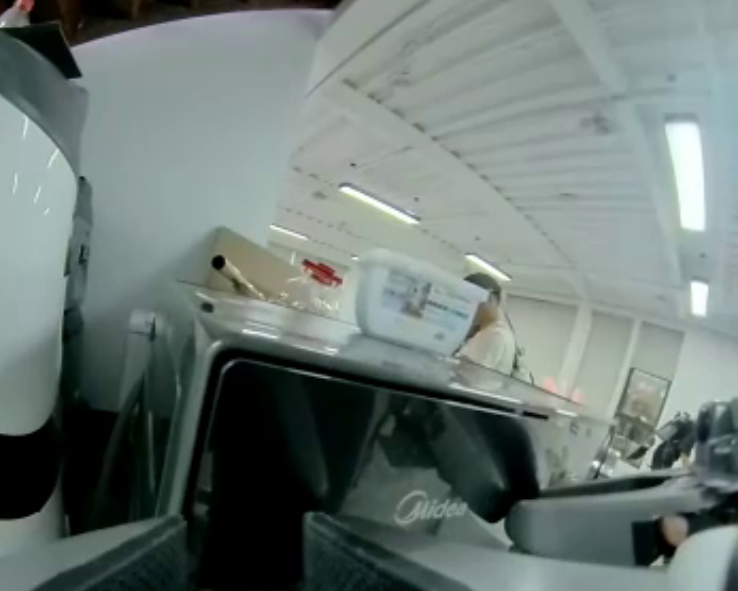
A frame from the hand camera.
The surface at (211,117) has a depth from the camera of 1.324 metres.
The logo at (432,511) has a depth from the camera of 0.137 metres.
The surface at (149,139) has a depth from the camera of 1.142 metres.
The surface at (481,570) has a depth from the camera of 0.066 metres.
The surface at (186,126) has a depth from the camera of 1.247 metres.
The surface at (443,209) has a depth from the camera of 4.400 metres.
